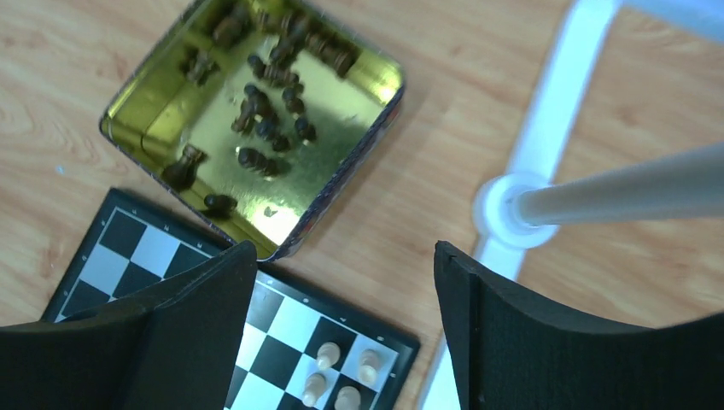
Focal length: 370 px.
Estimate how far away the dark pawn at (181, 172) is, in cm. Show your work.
True size: about 3.7 cm
Opposite edges: (170, 185), (201, 151)
Size in pixels = sqrt((201 - 170)^2 + (185 - 151)^2) = 46 px
Distance from the camera = focal length * true size / size in pixels = 370 * 3.7 / 46 = 29.8 cm
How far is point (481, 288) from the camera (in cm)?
9.4
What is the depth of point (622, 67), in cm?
30.0
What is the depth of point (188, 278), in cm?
10.1
